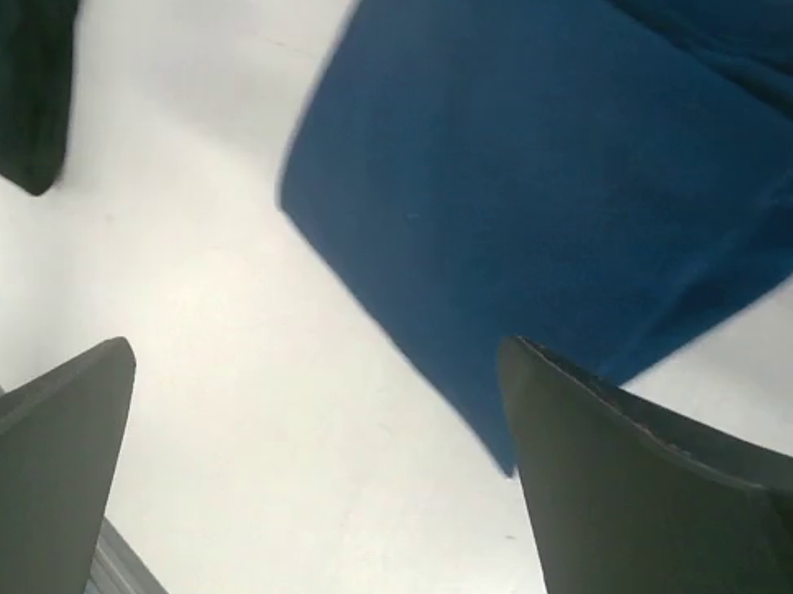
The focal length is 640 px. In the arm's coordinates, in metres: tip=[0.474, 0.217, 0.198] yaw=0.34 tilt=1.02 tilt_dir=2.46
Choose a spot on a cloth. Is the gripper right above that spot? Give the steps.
Cloth: pixel (567, 137)
Where the gripper would land: (587, 293)
Offset right in the image ≈ -0.009 m
Offset up in the image ≈ 0.069 m
Image right, in the arm's axes = (cos(yaw), sin(yaw)) = (cos(0.34), sin(0.34)) = (0.943, 0.333)
Image up, in the arm's axes = (-sin(yaw), cos(yaw)) = (-0.333, 0.943)
Move = offset right × image right + offset up × image up = -0.009 × (0.943, 0.333) + 0.069 × (-0.333, 0.943) = (-0.031, 0.062) m
Goal = tip + move = (0.474, 0.217) + (-0.031, 0.062) = (0.443, 0.279) m
Distance to move = √((-0.031)² + 0.062²) = 0.069 m
Lined up (within 0.02 m)? 0.069 ≥ 0.02, so no
